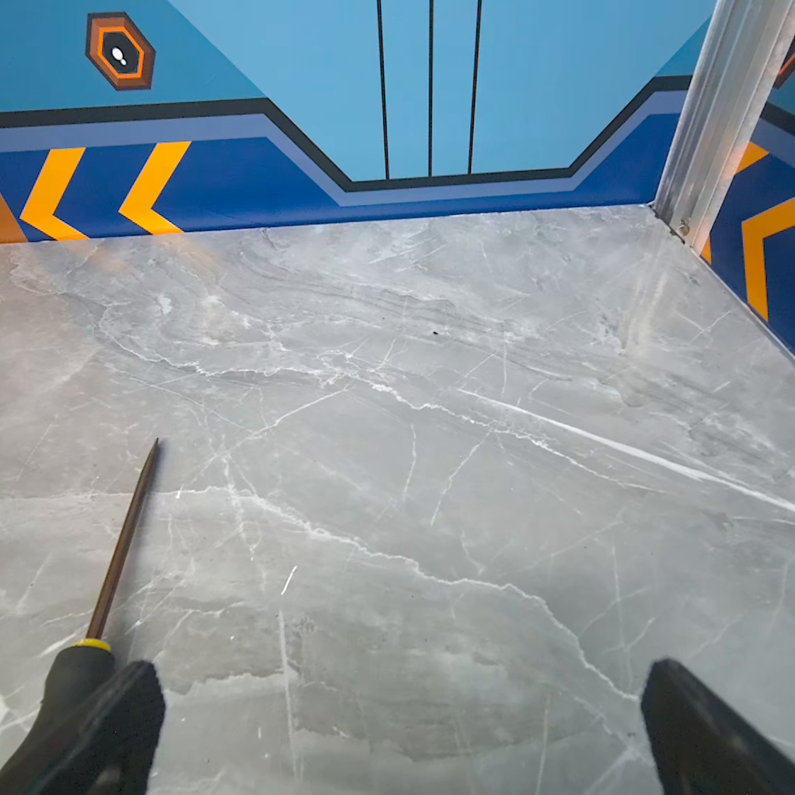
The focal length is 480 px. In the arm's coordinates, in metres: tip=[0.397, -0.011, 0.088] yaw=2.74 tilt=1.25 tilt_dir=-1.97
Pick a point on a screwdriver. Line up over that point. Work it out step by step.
Screwdriver: pixel (82, 666)
Going straight down, the gripper lands at: (413, 775)
Error right in the picture ≈ -0.108 m
Error up in the picture ≈ 0.027 m
Picture right, in the arm's axes = (cos(yaw), sin(yaw)) = (cos(2.74), sin(2.74)) = (-0.920, 0.391)
Picture up, in the arm's axes = (-sin(yaw), cos(yaw)) = (-0.391, -0.920)
Move = error right × picture right + error up × picture up = -0.108 × (-0.920, 0.391) + 0.027 × (-0.391, -0.920) = (0.089, -0.067) m
New position = tip + move = (0.397, -0.011) + (0.089, -0.067) = (0.486, -0.078) m
Length of the move = √(0.089² + (-0.067)²) = 0.111 m
Lined up before moving (within 0.02 m)? 0.111 ≥ 0.02, so no
